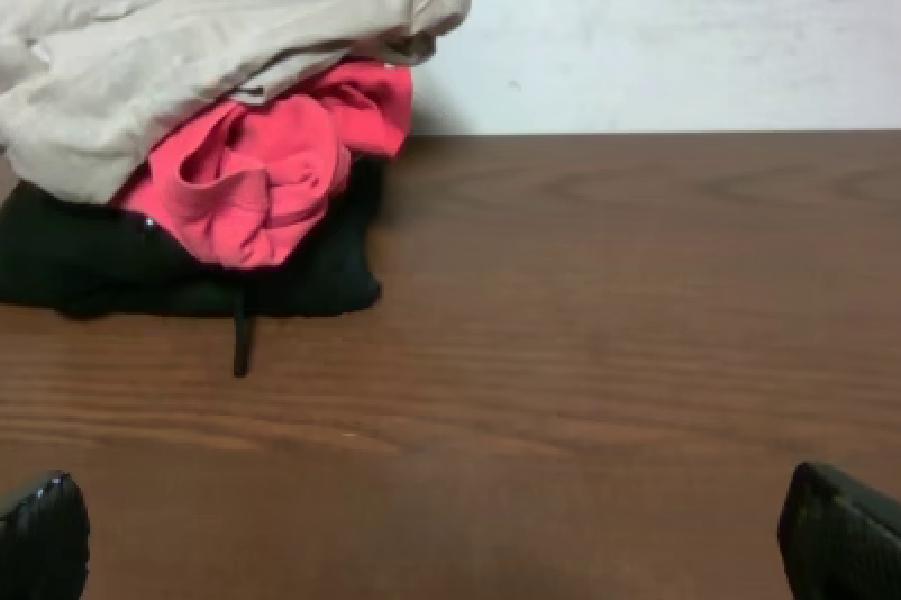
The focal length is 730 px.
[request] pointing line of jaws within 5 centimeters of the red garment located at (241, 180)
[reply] No.
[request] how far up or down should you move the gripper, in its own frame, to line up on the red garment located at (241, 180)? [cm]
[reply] 5.1 centimeters down.
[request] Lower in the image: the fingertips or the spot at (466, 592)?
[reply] The spot at (466, 592).
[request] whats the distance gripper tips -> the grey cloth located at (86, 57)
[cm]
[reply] 32.9 centimeters.
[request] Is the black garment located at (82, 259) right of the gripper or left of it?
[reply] Left.
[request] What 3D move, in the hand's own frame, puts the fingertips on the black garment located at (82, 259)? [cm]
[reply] 17.7 centimeters left, 10.2 centimeters down, 26.9 centimeters forward.
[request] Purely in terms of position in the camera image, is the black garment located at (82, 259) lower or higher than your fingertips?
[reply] Higher.
